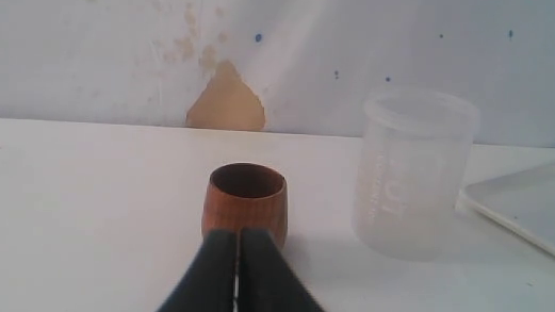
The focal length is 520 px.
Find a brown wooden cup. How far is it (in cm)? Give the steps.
Location: (243, 206)
Endpoints: (206, 196), (287, 209)
Size in pixels = √((287 − 206)² + (209 − 196)²) = 82 px
Physical size ≈ 7.0 cm
Depth = focal length × physical size / size in pixels = 520 × 7.0 / 82 = 44.4 cm
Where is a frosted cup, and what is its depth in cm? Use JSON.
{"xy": [418, 136], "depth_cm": 44.3}
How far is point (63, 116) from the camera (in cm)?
75.6
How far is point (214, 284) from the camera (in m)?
0.089
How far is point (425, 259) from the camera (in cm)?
48.9
